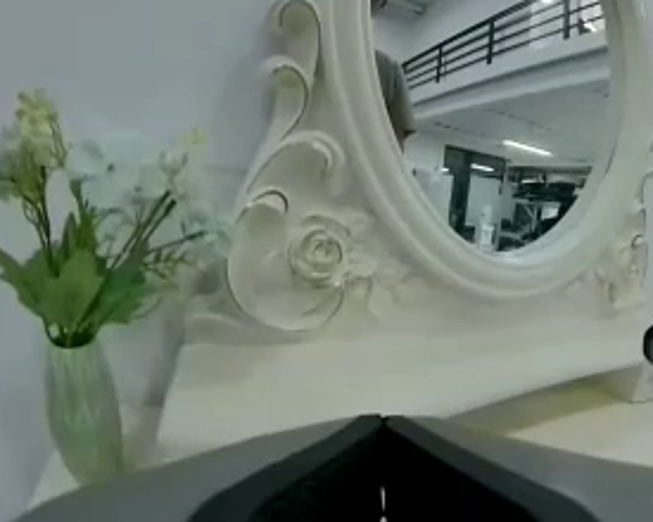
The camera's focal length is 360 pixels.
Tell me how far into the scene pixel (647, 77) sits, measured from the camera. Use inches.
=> Somewhere near 16.0 inches.
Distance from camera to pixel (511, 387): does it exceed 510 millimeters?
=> No
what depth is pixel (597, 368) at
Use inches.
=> I'd estimate 13.0 inches.
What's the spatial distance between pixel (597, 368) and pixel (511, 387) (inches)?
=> Somewhere around 5.5 inches.
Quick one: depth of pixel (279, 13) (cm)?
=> I'd say 28.1 centimeters.
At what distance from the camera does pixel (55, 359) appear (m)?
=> Looks like 0.227 meters.
